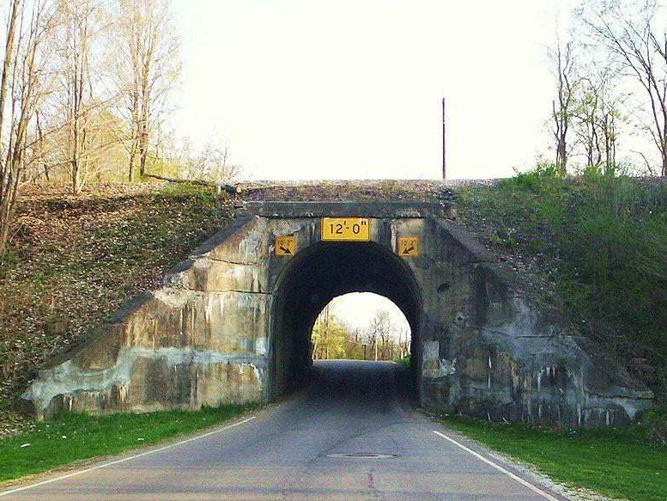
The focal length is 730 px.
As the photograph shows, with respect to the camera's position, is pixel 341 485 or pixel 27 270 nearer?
pixel 341 485

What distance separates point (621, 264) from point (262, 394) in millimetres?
11227

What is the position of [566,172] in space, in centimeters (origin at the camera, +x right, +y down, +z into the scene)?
(965, -324, 3040)

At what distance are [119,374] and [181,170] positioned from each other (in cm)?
3273

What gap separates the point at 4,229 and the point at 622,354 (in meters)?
19.6

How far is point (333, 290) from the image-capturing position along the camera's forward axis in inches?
1334

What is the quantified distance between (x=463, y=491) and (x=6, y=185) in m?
20.3

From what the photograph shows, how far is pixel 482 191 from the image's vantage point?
91.1 feet

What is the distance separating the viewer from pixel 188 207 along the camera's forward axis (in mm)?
26691

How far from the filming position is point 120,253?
24129 millimetres

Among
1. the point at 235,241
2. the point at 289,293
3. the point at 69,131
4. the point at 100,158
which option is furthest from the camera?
the point at 100,158

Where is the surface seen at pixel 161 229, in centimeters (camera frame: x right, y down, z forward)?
(-593, -71, 2532)

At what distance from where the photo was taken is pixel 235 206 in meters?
26.2

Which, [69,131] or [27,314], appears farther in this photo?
[69,131]

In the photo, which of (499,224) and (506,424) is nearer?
(506,424)

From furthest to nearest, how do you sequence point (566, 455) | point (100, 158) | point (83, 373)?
point (100, 158) → point (83, 373) → point (566, 455)

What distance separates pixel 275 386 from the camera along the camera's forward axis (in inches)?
938

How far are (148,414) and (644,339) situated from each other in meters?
13.3

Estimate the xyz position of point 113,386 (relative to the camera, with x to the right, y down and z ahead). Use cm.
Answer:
(-568, 351, 1896)

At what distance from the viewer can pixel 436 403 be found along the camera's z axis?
20.8m

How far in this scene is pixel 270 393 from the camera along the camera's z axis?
74.1 feet

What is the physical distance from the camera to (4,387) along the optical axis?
18.8 metres

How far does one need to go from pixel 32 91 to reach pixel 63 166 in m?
14.8
